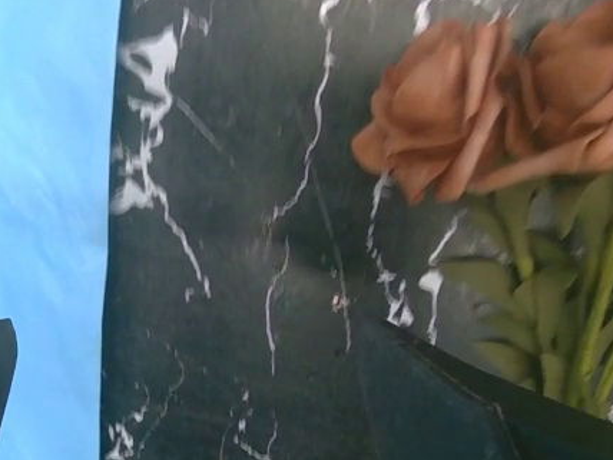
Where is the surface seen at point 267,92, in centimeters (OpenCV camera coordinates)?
(-1.4, -4.6, 21.2)

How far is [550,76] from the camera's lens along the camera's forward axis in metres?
0.170

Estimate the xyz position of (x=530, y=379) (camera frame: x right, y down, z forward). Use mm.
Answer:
(75, 52, 228)

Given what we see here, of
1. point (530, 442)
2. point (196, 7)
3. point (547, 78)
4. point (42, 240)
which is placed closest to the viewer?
point (530, 442)

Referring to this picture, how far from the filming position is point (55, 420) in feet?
0.806

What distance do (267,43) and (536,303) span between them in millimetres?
123

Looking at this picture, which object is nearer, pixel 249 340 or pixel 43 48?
pixel 43 48

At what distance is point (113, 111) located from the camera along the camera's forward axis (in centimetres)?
21.8

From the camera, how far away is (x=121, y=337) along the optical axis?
0.241m

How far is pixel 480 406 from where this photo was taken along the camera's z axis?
92 mm

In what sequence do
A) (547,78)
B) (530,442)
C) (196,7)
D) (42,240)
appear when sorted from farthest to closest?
(42,240) → (196,7) → (547,78) → (530,442)

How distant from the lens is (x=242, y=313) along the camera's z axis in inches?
9.20

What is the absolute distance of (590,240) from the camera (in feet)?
0.657

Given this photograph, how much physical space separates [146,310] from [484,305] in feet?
0.403

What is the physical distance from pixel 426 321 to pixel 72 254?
0.435ft

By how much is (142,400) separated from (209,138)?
112 mm

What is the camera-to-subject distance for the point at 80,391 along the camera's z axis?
0.240 meters

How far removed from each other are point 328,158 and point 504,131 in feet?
0.198

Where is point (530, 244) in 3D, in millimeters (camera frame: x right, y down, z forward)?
(70, 5, 213)

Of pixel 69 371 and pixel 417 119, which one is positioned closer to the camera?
pixel 417 119

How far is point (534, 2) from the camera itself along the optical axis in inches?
7.87

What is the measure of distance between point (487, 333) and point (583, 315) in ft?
0.101

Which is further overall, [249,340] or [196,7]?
[249,340]
